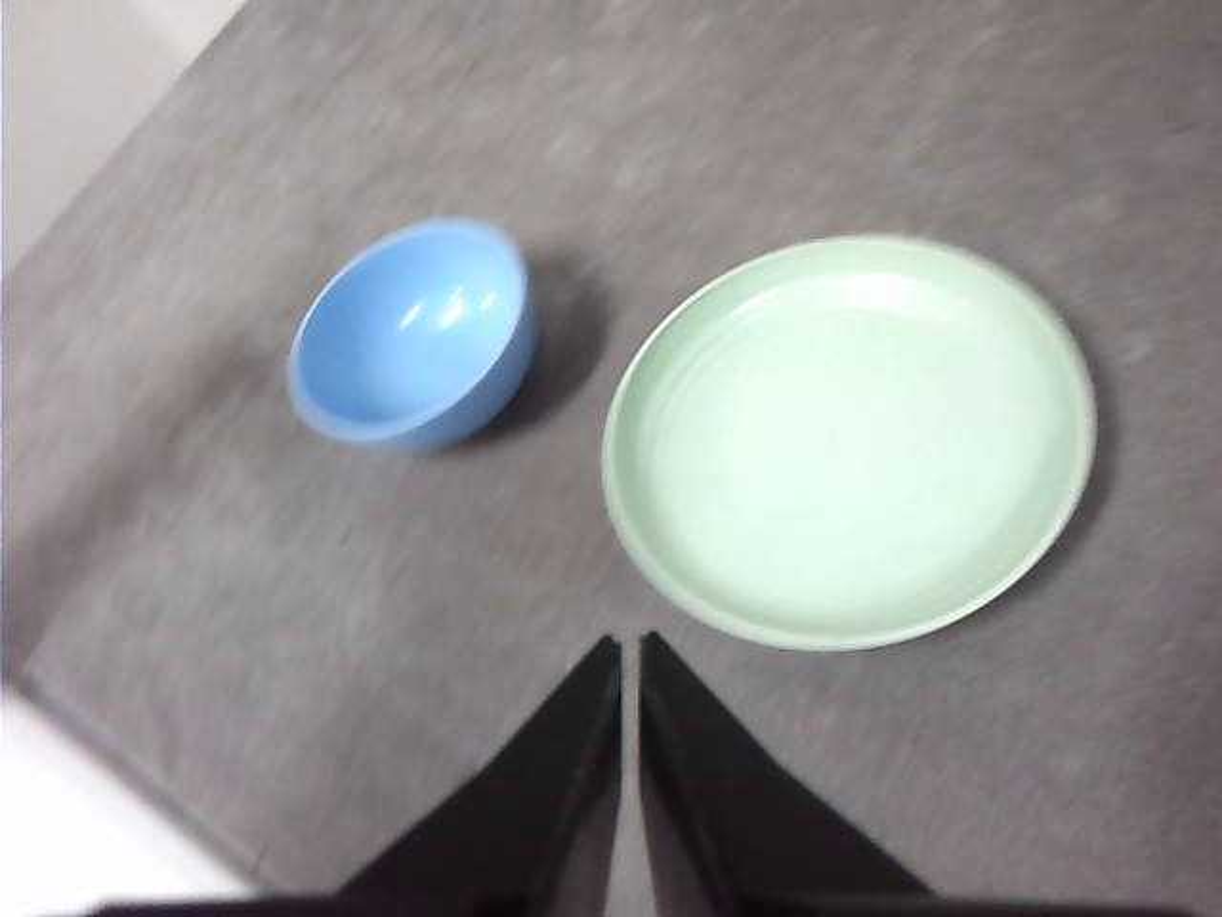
> Which object has the smaller footprint in reality, the green plate at (850,434) or the blue bowl at (413,344)?
(A) the green plate
(B) the blue bowl
B
> Relative to the blue bowl at (413,344), which way is the green plate at (850,434) in the photo: right or left?
(A) right
(B) left
A
